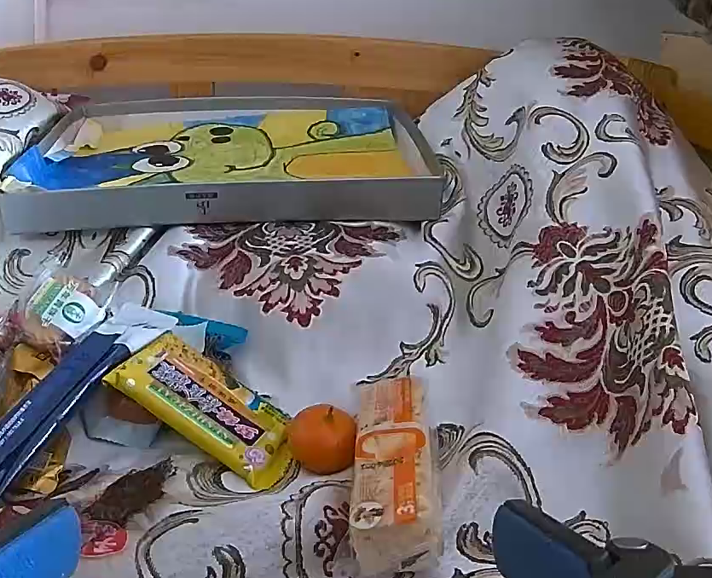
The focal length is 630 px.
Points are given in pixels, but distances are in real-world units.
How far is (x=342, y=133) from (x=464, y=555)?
48.7cm

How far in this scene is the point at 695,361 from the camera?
28.5 centimetres

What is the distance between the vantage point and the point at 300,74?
2.175ft

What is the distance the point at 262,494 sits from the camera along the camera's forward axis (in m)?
0.288

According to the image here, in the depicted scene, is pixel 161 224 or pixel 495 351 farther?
pixel 161 224

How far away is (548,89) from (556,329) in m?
0.251

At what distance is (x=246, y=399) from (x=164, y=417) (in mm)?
48

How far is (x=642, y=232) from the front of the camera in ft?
1.142

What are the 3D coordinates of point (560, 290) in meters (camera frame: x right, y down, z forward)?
(0.124, -0.001, 0.373)

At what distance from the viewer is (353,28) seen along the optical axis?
711mm

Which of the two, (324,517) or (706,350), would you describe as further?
(706,350)

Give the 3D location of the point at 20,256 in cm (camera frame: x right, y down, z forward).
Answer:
(-26.6, -3.1, 46.0)

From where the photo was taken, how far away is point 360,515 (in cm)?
23.7

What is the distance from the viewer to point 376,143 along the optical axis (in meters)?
0.631

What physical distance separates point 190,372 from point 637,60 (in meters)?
0.629

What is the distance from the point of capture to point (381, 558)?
0.233m

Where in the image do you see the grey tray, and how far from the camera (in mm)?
(220, 209), 461 mm

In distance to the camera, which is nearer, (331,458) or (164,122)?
(331,458)
